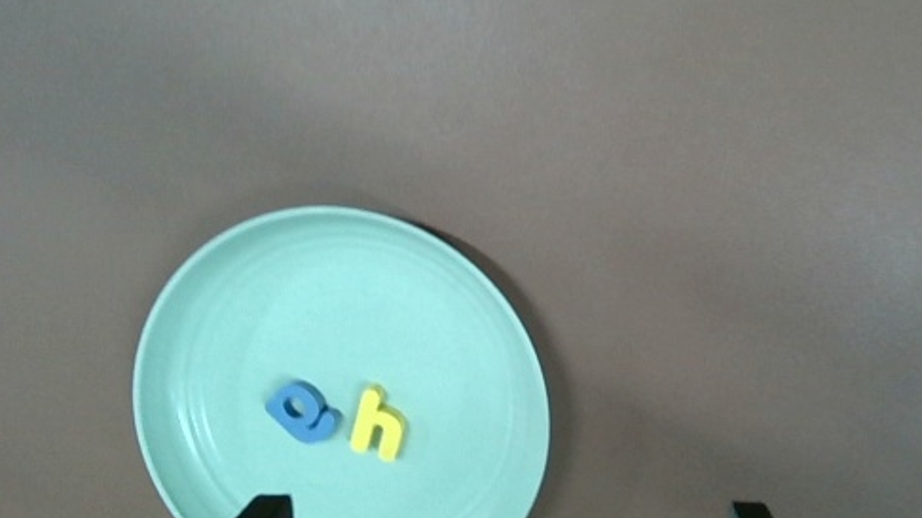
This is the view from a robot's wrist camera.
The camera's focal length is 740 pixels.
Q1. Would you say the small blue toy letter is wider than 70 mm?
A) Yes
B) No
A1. B) No

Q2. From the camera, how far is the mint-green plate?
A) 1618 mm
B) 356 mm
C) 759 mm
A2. B) 356 mm

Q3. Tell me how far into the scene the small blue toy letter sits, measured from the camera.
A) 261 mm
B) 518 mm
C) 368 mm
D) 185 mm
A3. C) 368 mm

